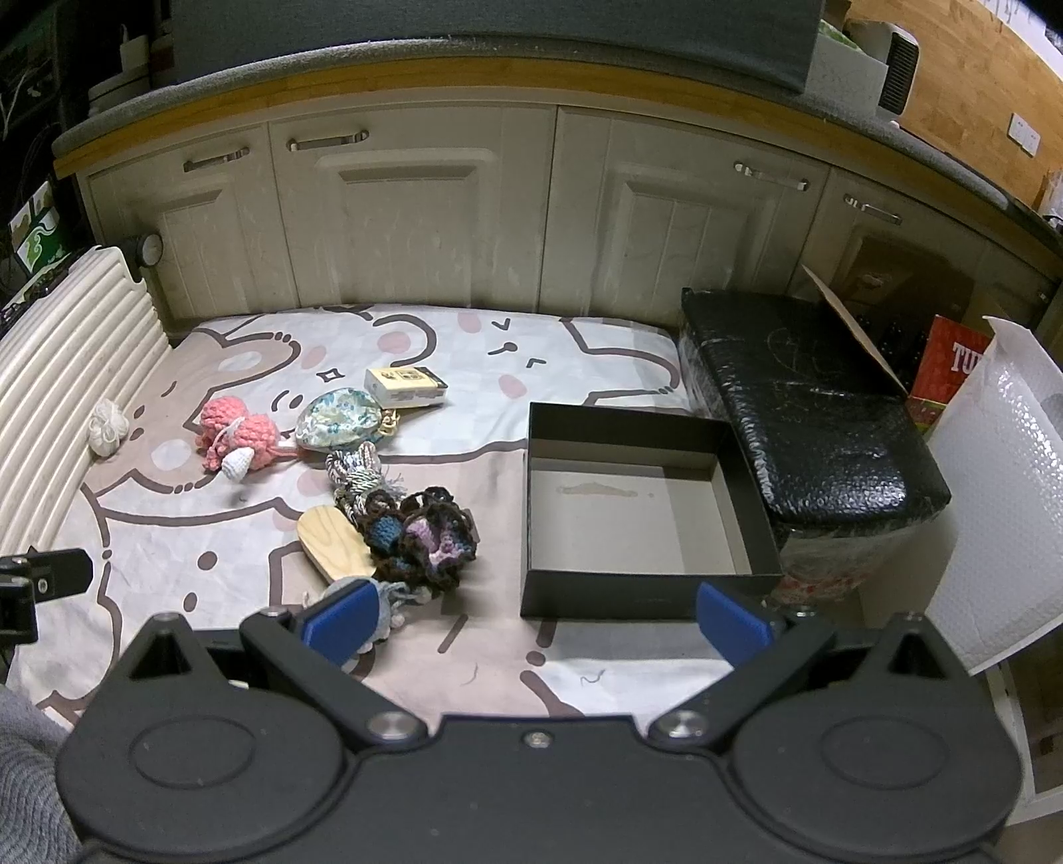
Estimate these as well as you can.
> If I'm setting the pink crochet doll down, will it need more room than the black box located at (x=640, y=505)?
No
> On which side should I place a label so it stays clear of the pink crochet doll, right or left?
Right
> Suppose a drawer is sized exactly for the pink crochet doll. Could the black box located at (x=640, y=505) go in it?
No
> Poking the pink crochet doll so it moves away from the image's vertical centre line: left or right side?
Right
